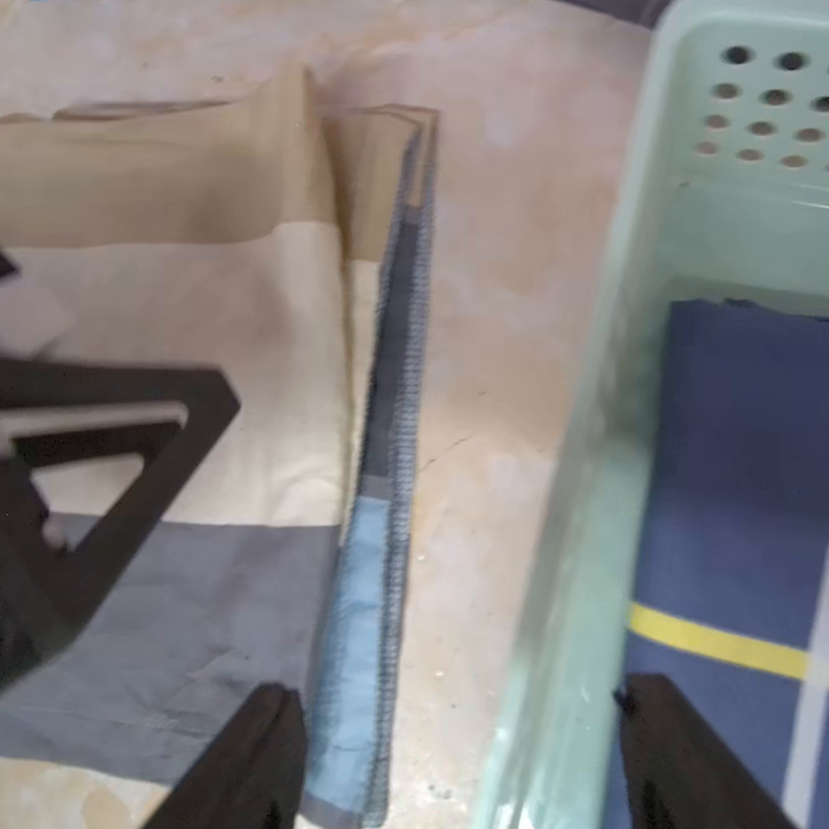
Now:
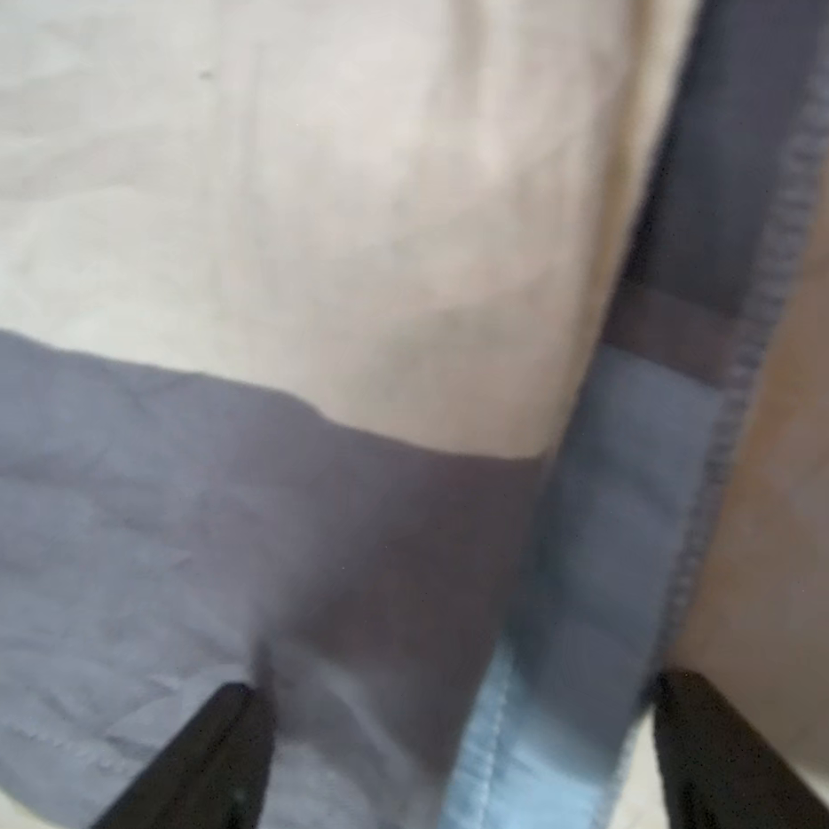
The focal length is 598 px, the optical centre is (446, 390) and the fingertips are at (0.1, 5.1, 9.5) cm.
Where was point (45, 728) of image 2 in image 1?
[131, 715]
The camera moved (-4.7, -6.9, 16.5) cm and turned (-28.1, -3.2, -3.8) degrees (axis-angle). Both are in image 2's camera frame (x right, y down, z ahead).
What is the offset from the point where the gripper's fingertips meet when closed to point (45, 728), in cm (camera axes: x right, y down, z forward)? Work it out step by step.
Same point in image 1: (131, 715)
Lens distortion: small
With the camera's turn undone = (131, 715) rotated by (28.1, 3.2, 3.8) degrees = (197, 374)
Shift in y = 374 - 728 = -354 px
Pixels from centre = 374 - 390 = -16 px
Depth = (focal length × move down - pixels from centre × move ahead) / shift = (598 × (-6.9) - (-16) × 16.5) / (-354) = (-4126.2 - (-264)) / (-354) = -3862.2 / (-354) = 10.9 cm
Right of the camera ≈ -7.3 cm
Down from the camera ≈ 5.8 cm
Offset = (right, down, depth) - fingertips = (-7.3, 5.8, 10.9) - (0.1, 5.1, 9.5) = (-7.4, 0.7, 1.4) cm
Between the fingers? no
